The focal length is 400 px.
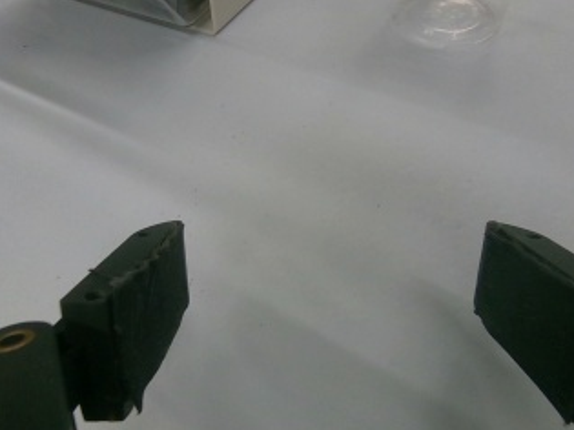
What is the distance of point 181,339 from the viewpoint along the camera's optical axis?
4.60 inches

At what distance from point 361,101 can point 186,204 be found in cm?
8.2

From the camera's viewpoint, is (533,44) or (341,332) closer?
(341,332)

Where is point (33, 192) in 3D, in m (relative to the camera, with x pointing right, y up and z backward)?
(-0.097, 0.009, -0.152)

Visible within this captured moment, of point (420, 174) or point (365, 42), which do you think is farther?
point (365, 42)

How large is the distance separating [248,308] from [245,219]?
0.032 metres

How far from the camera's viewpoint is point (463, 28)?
180mm

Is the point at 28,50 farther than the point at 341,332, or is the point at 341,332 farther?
the point at 28,50

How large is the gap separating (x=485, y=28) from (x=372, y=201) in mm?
111

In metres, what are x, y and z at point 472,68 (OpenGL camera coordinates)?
(0.079, 0.062, -0.166)

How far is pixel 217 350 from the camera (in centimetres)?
11.4

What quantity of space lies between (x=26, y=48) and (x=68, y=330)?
0.201m

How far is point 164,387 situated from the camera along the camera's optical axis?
110mm

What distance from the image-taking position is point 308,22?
0.193 m

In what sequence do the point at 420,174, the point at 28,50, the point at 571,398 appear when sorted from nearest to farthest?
the point at 571,398 → the point at 420,174 → the point at 28,50

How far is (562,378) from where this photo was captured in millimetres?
68

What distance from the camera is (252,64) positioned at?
0.180 meters

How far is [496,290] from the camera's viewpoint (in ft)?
0.275

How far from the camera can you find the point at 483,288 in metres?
0.089

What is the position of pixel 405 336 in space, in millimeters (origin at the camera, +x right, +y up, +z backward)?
(34, -34, -111)

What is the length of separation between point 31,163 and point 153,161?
51mm

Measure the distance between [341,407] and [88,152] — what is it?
0.440 ft

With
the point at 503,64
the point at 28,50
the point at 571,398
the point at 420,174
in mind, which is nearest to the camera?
the point at 571,398
